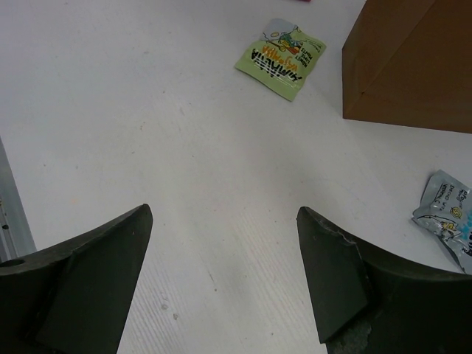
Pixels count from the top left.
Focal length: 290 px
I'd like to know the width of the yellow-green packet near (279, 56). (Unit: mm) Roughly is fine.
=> 84
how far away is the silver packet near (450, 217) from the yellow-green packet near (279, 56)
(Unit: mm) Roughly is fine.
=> 282
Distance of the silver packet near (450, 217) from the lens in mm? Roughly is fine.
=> 322
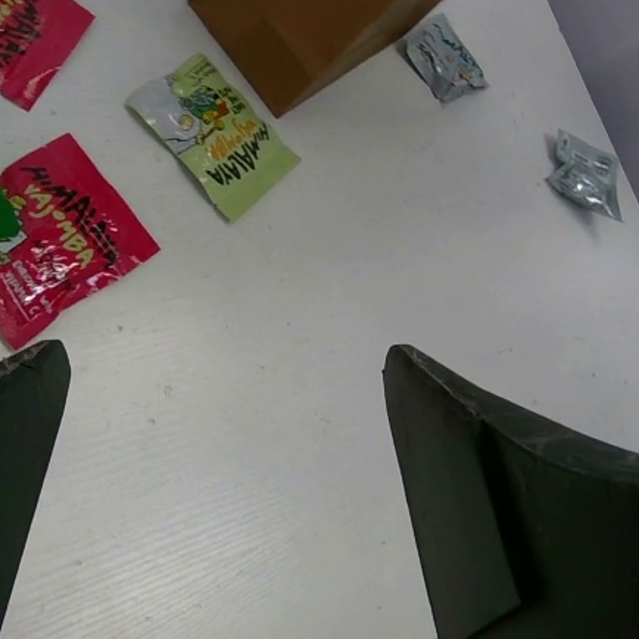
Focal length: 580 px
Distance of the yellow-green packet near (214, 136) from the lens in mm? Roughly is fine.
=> 390
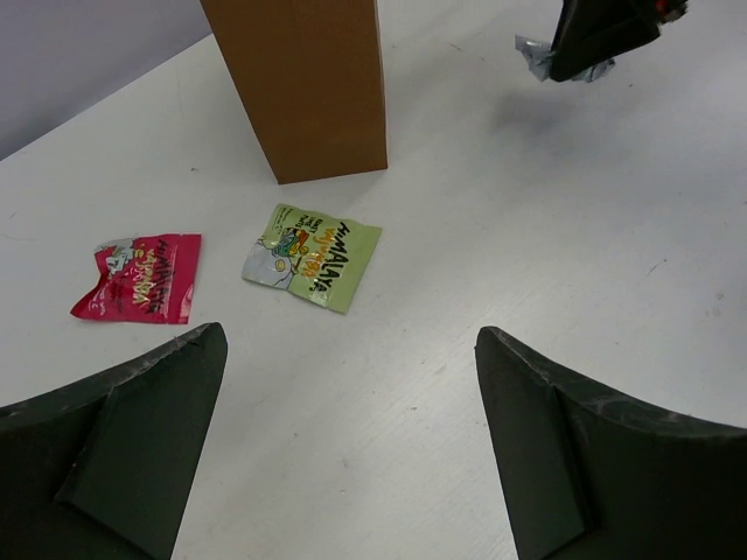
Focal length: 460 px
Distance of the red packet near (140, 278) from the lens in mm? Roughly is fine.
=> 418
